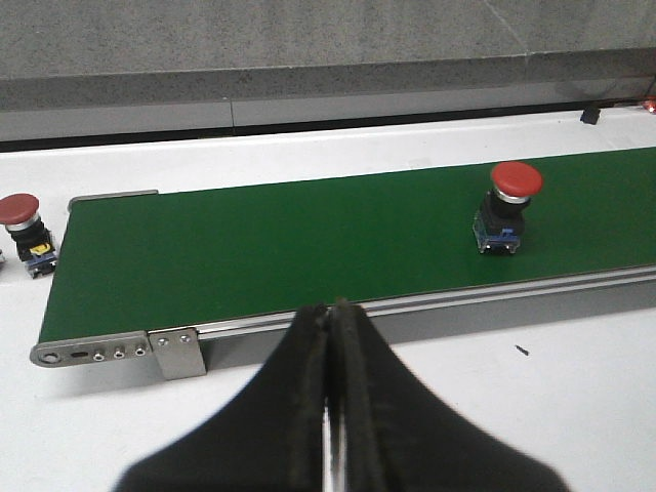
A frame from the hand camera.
dist the surface at (x=382, y=88) to the surface at (x=365, y=461)?
Options: 16.6 inches | 34.3 inches | 23.8 inches
Answer:
23.8 inches
Can you tell how far the surface at (x=190, y=373) is from the camera?
Options: 16.4 inches | 10.8 inches
Answer:
16.4 inches
What's the z-distance of the surface at (x=343, y=393) from the camera?
Options: 2.0 inches | 1.2 inches | 6.0 inches | 3.5 inches
Answer:
3.5 inches
closer one? the surface at (x=382, y=88) / the surface at (x=580, y=464)
Options: the surface at (x=580, y=464) | the surface at (x=382, y=88)
Answer:
the surface at (x=580, y=464)
depth check: the surface at (x=440, y=199) beyond the surface at (x=110, y=123)?
Options: Yes | No
Answer:
No
Find the depth of the surface at (x=365, y=461).
Options: 1.3 inches | 2.2 inches
Answer:
2.2 inches
